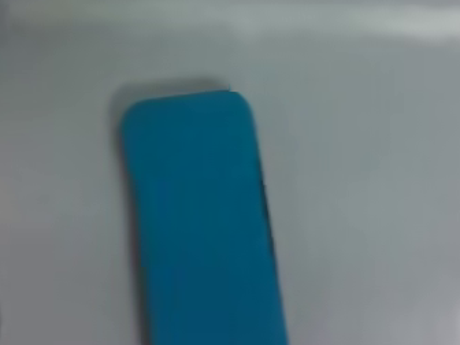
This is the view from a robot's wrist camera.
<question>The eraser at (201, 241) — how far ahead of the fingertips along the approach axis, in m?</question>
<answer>0.163m.</answer>
